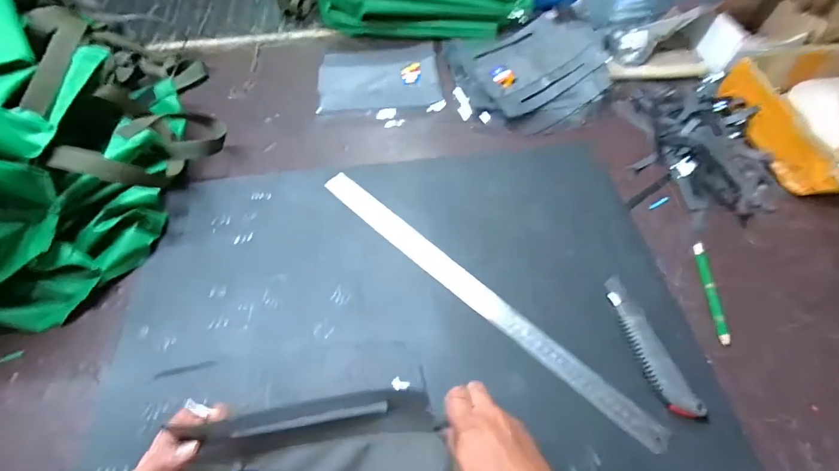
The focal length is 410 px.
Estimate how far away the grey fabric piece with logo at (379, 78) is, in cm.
77.2
